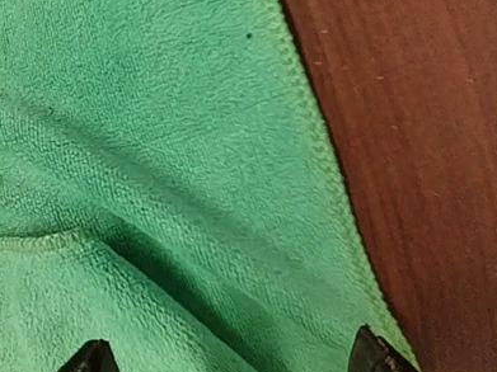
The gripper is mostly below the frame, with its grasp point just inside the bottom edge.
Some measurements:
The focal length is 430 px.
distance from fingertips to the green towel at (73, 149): 8.4 centimeters
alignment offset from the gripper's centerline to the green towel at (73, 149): 5.3 centimeters to the left and 2.8 centimeters up
